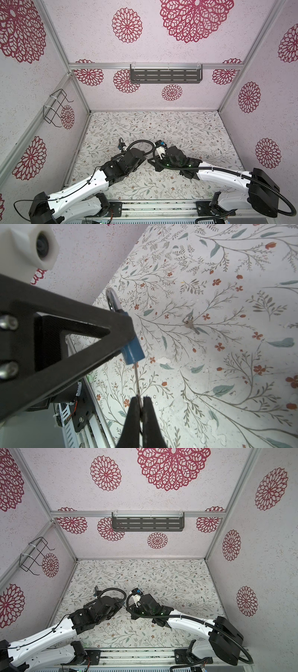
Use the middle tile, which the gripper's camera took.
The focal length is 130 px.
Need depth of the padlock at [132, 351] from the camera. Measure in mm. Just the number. 91
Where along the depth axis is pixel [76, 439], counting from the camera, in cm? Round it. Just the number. 30
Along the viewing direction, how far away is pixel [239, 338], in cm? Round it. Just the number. 22
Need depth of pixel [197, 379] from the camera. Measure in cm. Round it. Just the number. 23
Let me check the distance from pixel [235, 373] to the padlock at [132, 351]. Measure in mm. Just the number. 192
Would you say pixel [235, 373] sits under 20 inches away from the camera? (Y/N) Y
